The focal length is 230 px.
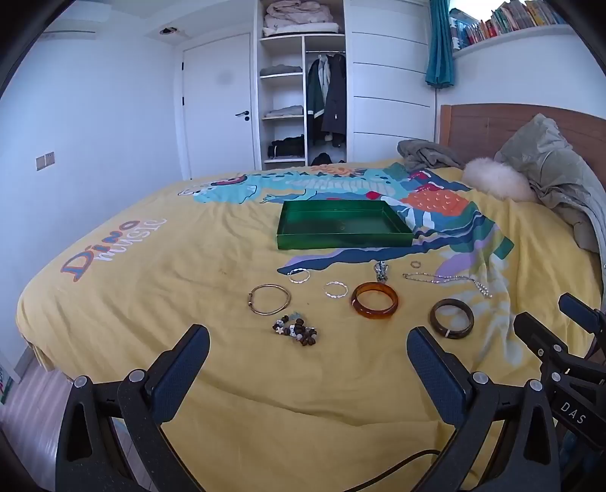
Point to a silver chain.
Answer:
(446, 279)

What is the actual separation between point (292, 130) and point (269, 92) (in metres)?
0.451

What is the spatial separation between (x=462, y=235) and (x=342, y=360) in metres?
0.467

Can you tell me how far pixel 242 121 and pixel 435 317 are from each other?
2.481 m

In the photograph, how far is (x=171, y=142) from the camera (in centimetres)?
208.1

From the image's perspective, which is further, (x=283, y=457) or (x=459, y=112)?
(x=459, y=112)

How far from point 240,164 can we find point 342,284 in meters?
2.331

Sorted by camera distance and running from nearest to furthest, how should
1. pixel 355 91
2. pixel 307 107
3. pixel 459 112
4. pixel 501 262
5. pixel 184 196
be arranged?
1. pixel 501 262
2. pixel 184 196
3. pixel 459 112
4. pixel 355 91
5. pixel 307 107

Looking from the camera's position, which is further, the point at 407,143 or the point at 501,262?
the point at 407,143

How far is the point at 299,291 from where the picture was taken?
1.266 feet

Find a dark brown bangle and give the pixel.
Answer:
[452, 318]

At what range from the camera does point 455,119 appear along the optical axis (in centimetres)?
110.5

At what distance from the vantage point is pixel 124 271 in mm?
406

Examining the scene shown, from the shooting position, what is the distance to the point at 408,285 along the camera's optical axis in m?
0.379

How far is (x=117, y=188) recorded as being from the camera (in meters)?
1.446

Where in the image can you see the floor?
(34, 394)

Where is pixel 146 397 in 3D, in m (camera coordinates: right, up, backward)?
(-0.053, -0.046, -0.053)

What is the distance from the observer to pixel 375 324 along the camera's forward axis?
0.316 metres

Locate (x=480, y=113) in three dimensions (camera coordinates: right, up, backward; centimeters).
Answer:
(94.2, 79.1, -82.2)

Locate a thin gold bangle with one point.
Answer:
(270, 299)

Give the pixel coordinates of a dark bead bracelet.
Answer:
(295, 331)

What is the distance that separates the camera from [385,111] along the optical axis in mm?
1477

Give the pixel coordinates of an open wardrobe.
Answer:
(303, 95)
